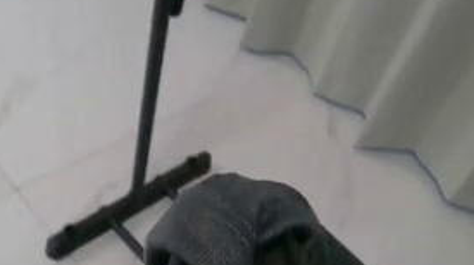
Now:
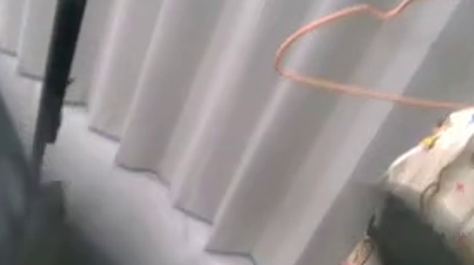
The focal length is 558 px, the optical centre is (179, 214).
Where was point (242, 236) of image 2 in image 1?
[406, 127]
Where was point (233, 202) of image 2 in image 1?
[398, 83]
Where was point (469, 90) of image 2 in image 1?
out of view
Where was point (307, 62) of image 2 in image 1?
out of view
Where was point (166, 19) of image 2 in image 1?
out of view
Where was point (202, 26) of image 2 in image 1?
out of view
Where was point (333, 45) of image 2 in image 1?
out of view
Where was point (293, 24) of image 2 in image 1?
out of view
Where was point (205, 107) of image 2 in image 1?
out of view
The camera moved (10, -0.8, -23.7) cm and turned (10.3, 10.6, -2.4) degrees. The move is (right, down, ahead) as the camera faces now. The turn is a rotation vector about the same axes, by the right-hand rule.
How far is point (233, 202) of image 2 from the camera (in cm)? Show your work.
Same point in image 1: (398, 83)
Lens distortion: small
Without the rotation = (398, 83) rotated by (-10.3, -10.6, 2.4) degrees = (285, 196)
Shift in x = 285 - 233 = 52 px
Pixels from centre = 285 - 179 = 106 px
Depth = (focal length * move right - pixels from centre * move ahead) / shift = (558 * 10 - 106 * (-23.7)) / 52 = (5580 - (-2512.2)) / 52 = 8092.2 / 52 = 155.6 cm
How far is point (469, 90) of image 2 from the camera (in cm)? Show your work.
Same point in image 1: out of view, so can't triangulate
Depth by eye ≈ 108.6 cm
